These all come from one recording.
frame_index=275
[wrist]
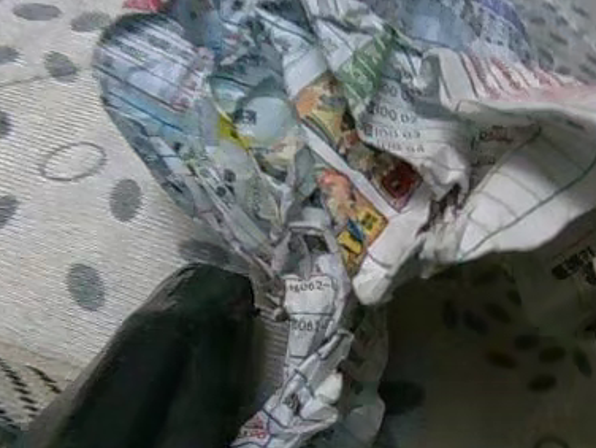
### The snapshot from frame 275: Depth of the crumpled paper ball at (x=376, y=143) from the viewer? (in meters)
0.078

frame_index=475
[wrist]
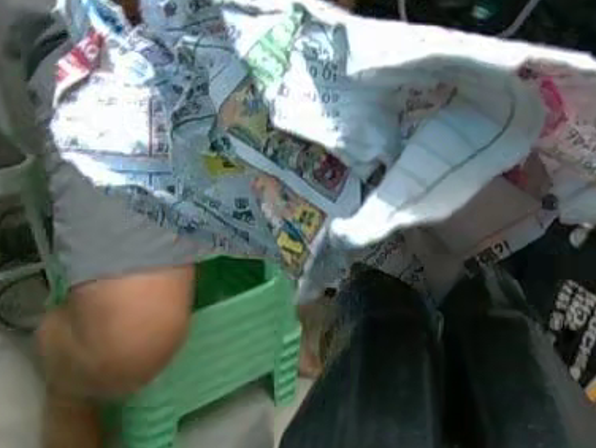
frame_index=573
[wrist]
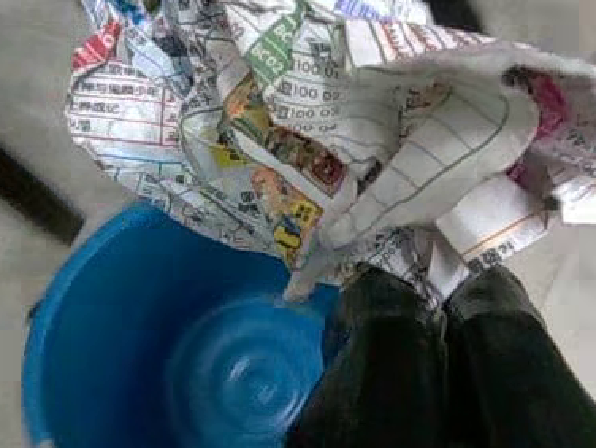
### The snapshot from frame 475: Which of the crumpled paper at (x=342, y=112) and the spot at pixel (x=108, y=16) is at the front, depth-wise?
crumpled paper at (x=342, y=112)

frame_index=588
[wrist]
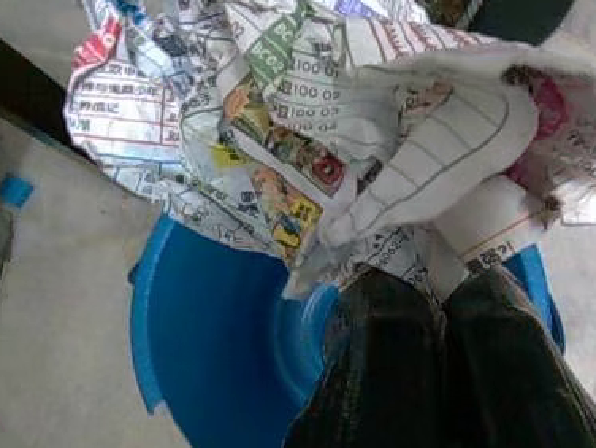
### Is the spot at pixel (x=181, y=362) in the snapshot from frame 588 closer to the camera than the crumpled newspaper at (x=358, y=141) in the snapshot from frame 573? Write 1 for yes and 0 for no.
0

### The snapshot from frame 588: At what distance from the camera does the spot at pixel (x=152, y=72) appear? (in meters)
0.116

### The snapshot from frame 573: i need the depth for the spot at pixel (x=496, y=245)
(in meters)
0.079

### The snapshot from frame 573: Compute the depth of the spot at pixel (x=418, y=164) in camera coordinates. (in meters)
0.071

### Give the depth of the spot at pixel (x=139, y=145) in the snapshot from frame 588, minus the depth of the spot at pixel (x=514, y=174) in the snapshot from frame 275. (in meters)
0.049

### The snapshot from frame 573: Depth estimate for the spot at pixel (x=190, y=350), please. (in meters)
0.659

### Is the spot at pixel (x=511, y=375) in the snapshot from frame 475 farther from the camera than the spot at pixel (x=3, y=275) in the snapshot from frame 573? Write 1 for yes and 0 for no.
0

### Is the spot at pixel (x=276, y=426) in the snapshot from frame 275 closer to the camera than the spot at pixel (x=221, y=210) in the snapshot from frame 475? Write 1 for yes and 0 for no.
1

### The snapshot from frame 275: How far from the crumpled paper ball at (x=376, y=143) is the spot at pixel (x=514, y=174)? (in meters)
0.019

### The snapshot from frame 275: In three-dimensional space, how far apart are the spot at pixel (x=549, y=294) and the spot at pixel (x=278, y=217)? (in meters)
0.040

